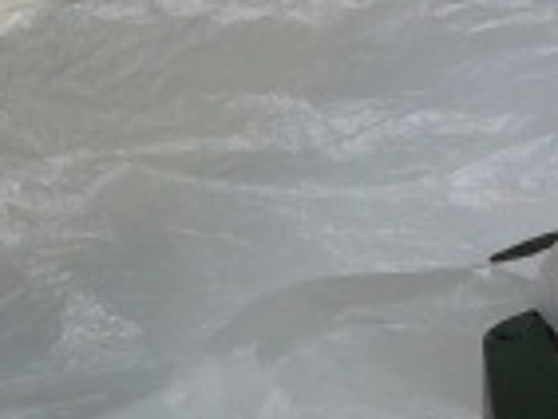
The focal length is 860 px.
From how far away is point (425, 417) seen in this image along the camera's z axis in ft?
0.731

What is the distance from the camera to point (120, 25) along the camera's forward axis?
0.798 feet

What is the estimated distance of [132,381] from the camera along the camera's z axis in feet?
0.880

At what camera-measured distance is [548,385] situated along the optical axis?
0.089 metres

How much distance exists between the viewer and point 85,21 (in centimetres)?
24.1

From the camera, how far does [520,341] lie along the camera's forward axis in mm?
108
